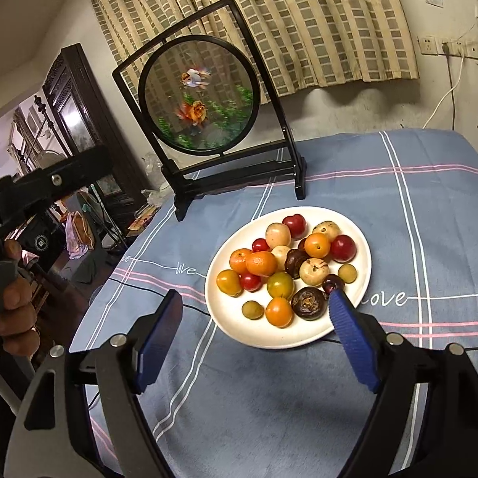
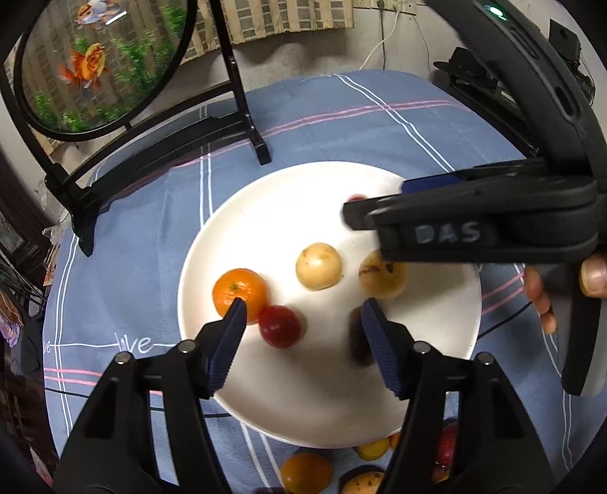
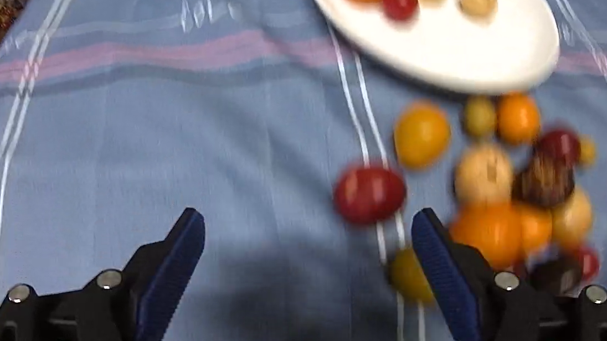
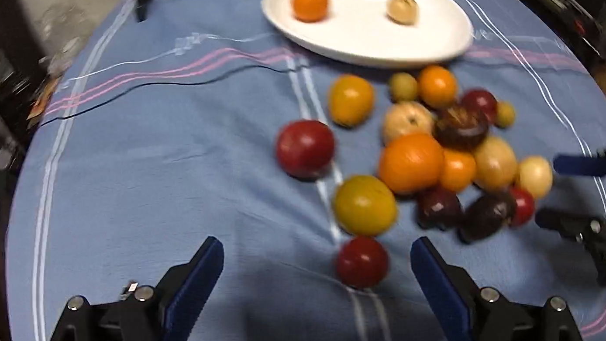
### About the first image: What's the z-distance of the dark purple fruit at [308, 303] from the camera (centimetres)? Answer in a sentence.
That's 28.2 centimetres.

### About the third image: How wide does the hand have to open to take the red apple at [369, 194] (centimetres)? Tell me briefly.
Roughly 4.1 centimetres.

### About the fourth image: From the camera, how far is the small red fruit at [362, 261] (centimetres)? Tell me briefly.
About 14.1 centimetres from the camera.

